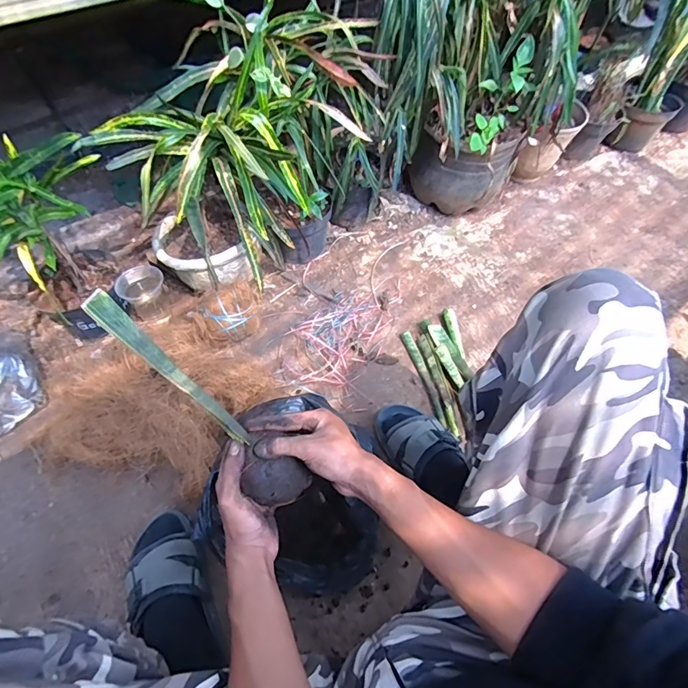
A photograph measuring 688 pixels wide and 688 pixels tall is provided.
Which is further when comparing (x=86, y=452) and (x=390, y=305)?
(x=390, y=305)

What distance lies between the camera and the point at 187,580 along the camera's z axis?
0.61 meters

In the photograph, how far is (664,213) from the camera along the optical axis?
1.09 metres

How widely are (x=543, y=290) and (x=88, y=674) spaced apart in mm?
477

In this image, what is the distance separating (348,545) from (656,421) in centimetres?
45.5

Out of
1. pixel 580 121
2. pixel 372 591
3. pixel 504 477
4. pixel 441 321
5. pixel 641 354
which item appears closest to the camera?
pixel 641 354

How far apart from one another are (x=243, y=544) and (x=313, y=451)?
11.3 centimetres

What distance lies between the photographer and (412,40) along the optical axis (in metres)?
0.71

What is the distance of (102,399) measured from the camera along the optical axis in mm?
728

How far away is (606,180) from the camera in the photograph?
1.17 metres

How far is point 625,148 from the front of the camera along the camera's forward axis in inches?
47.58

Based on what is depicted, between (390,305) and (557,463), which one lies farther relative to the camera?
(390,305)

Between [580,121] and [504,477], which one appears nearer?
[504,477]

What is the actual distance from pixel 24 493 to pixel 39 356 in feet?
0.86

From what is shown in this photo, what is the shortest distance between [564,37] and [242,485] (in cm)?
91.7

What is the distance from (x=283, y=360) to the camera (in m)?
0.86

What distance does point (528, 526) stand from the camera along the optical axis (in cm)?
37.9

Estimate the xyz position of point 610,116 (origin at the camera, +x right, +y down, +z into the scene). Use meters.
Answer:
(0.673, -0.574, 1.090)

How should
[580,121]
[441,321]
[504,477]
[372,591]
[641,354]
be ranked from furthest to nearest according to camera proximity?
[580,121] > [441,321] > [372,591] > [504,477] > [641,354]

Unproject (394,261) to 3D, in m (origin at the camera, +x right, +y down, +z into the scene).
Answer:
(0.120, -0.195, 1.017)

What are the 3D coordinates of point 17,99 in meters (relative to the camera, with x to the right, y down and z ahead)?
(-0.849, -0.634, 1.089)

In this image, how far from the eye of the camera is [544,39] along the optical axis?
0.79m

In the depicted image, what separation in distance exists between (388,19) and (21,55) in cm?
94.2
